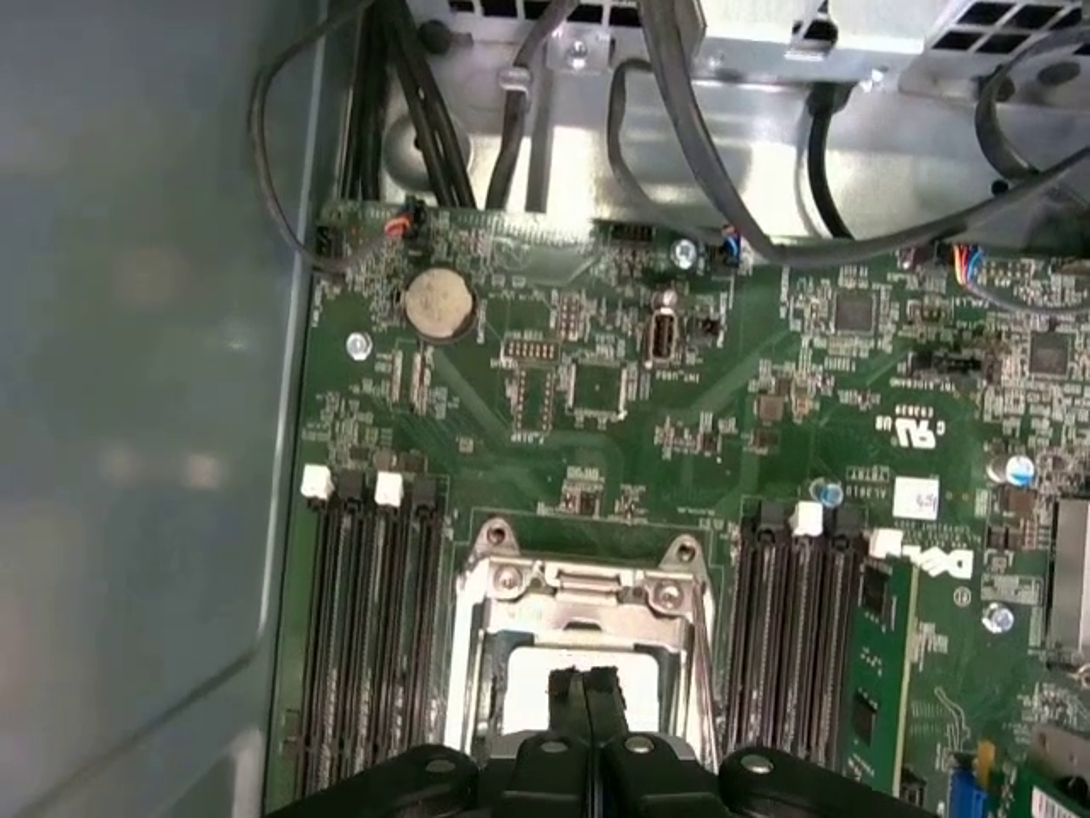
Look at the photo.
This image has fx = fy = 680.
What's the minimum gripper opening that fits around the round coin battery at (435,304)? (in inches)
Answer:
0.9 inches
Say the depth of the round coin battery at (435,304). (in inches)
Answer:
7.7 inches
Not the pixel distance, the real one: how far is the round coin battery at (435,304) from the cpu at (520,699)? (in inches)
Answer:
4.5 inches
